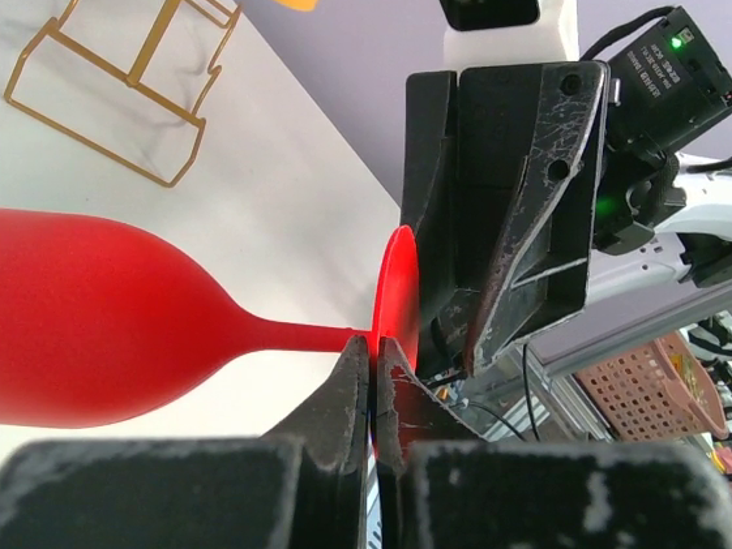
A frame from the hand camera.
### Which one is deeper in the image, the spot at pixel column 436, row 391 or the spot at pixel column 52, row 296? Return JSON.
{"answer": "spot at pixel column 436, row 391"}

### Has the spot at pixel column 71, row 282 got more than 0.2m of space between it and the camera? Return JSON.
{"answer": false}

### how much farther is the spot at pixel column 356, row 191 compared to the spot at pixel column 347, row 415
I need it in m. Return JSON.
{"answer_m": 0.674}

### Which is nearer in depth, the spot at pixel column 587, row 464 or the spot at pixel column 543, row 261? Return JSON.
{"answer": "spot at pixel column 587, row 464"}

